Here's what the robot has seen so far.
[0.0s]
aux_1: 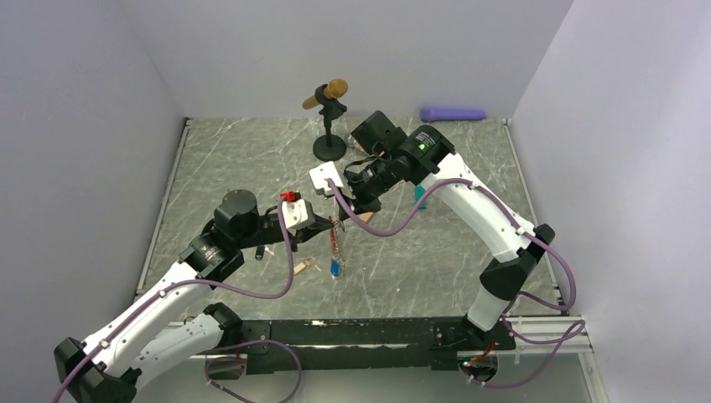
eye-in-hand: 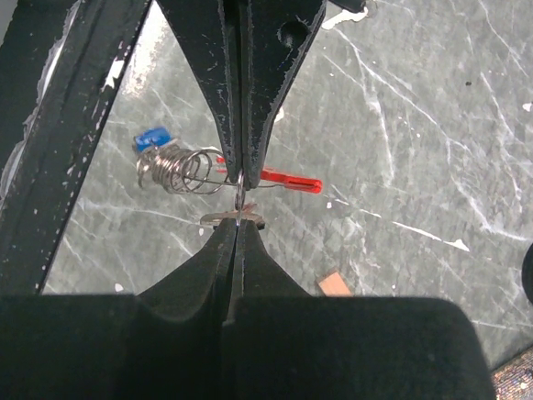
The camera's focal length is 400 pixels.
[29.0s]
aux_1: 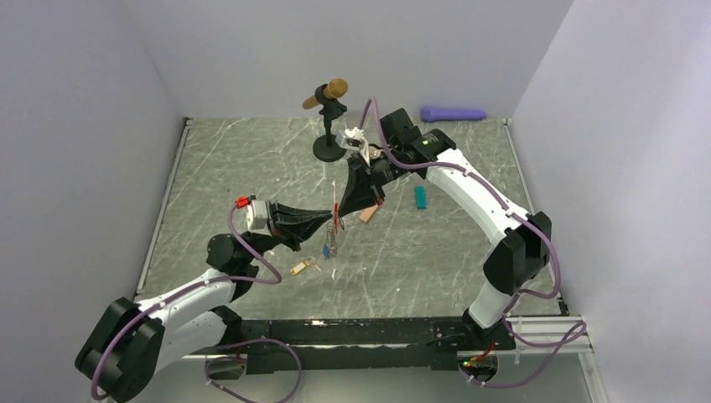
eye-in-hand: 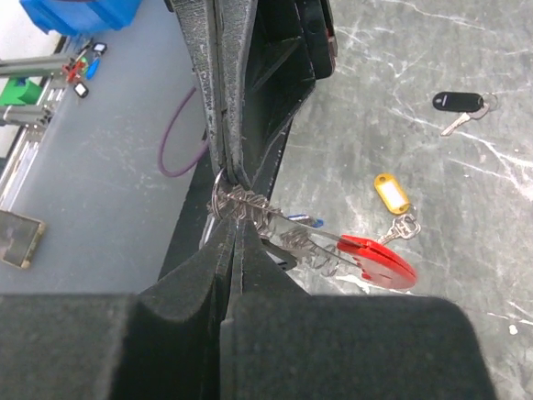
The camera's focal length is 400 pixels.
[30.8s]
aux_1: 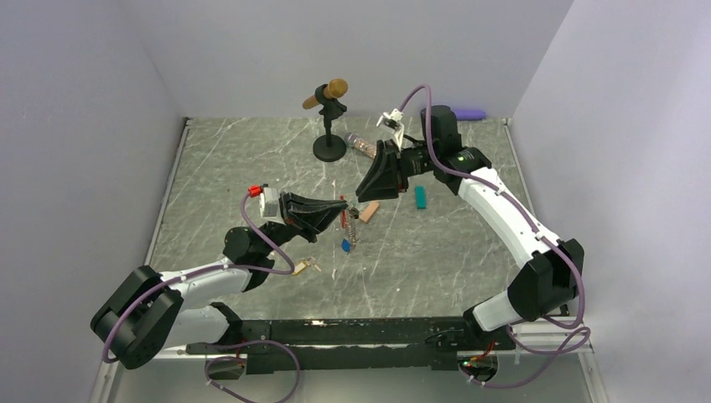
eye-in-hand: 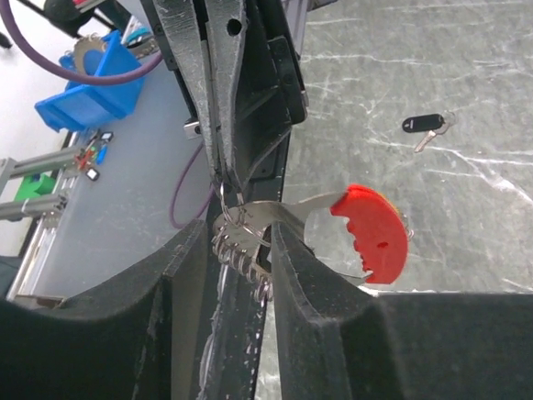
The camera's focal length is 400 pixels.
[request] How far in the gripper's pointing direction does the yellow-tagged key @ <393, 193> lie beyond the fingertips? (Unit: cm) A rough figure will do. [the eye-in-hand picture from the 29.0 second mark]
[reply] ~17 cm
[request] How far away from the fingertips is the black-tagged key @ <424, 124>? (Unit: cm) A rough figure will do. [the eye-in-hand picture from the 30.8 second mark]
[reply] ~41 cm
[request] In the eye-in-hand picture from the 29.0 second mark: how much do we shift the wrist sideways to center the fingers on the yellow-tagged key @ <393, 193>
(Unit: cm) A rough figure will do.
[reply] 15 cm right
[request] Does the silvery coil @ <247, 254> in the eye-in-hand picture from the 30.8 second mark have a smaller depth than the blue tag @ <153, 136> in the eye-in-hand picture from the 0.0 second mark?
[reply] yes
